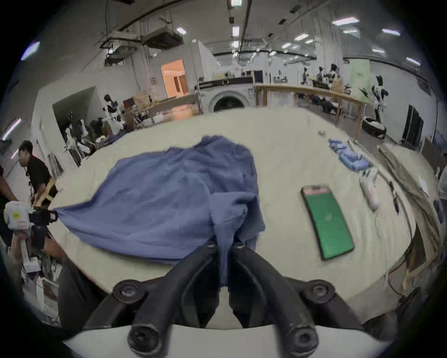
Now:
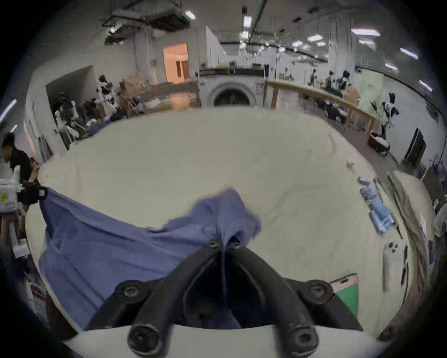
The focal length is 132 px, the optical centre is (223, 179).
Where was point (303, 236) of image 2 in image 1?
[277, 166]
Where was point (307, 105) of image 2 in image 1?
[302, 103]
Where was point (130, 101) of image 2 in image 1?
[135, 118]
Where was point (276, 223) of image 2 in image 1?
[257, 161]
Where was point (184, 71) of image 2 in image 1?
[183, 86]
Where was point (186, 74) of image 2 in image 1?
[184, 88]
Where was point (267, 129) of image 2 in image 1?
[254, 120]
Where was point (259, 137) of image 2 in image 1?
[248, 125]
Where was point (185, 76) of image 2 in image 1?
[184, 90]
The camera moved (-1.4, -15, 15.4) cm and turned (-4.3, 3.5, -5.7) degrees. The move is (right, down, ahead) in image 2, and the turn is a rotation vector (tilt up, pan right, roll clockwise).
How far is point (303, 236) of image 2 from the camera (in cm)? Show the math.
Match in image 1: (277, 166)
Lens distortion: too large to triangulate
Estimated depth ≈ 19.5 cm
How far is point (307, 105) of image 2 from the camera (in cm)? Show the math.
Match in image 1: (302, 103)
Lens distortion: too large to triangulate
Estimated depth ≈ 354.8 cm
